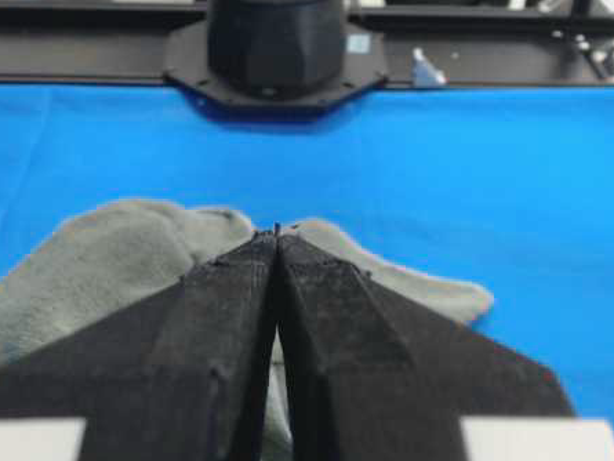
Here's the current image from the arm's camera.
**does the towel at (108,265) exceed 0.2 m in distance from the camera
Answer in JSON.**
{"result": true}

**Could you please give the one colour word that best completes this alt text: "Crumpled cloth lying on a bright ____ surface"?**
Blue

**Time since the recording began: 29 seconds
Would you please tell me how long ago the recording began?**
29 seconds ago

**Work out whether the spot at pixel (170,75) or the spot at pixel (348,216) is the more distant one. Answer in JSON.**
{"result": "spot at pixel (170,75)"}

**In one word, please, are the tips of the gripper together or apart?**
Together

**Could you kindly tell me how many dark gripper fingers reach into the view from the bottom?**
There are two dark gripper fingers.

